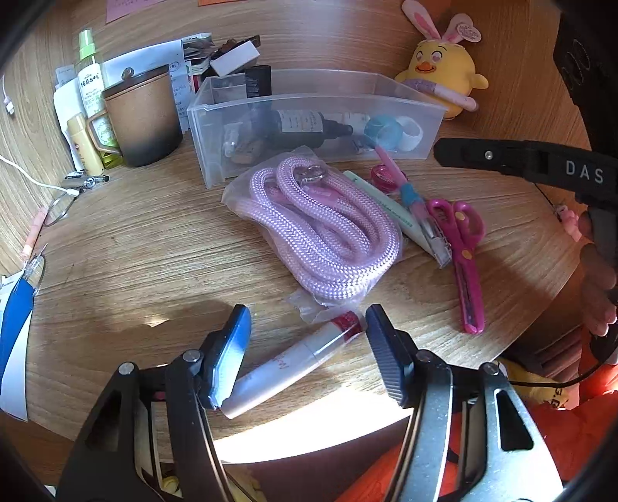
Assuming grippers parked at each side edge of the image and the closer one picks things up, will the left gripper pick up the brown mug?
yes

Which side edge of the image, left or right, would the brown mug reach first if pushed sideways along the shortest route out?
left

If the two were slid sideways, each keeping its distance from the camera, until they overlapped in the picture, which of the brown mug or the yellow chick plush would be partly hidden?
the yellow chick plush

